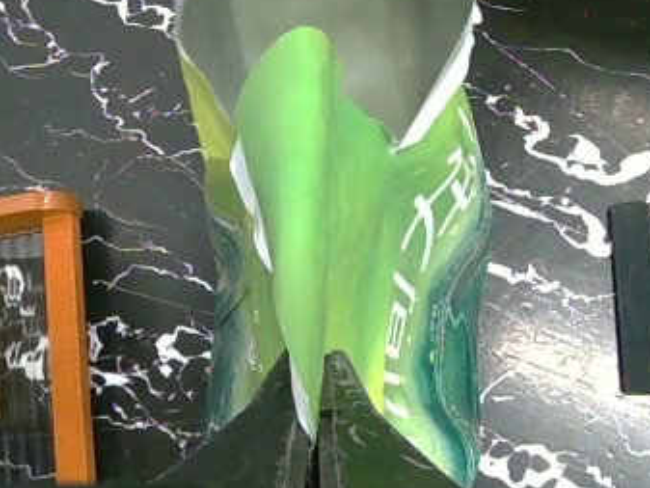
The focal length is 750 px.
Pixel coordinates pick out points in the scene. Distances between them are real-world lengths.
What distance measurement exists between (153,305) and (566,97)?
265 mm

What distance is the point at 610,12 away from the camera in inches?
16.99

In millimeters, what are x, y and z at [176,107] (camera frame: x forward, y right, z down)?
(465, -91, -84)

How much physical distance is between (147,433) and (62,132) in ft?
0.642

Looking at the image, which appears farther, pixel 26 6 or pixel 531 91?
pixel 26 6

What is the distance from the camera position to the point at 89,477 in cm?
40.3

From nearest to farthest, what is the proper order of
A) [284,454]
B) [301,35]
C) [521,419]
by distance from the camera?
1. [284,454]
2. [301,35]
3. [521,419]

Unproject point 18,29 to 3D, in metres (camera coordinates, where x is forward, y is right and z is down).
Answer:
(0.496, -0.201, -0.140)

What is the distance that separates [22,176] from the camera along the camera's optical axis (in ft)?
1.552

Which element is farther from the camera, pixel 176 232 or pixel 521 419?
pixel 176 232

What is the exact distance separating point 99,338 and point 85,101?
0.151 m

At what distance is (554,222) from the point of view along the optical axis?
41.2 cm

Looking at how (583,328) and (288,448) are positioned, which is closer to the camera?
(288,448)

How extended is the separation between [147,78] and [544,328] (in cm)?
28.2

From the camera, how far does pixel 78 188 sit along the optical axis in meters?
0.465

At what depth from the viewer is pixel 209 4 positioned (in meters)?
0.188

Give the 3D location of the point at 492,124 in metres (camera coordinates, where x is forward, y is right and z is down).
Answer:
(0.429, 0.095, -0.068)

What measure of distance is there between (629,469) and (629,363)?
0.178 feet

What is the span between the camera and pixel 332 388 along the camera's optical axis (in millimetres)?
118

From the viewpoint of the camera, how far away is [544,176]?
41.8cm

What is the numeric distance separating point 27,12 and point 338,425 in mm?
476

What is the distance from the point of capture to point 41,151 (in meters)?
0.474

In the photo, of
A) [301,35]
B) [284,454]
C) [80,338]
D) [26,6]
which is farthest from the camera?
[26,6]
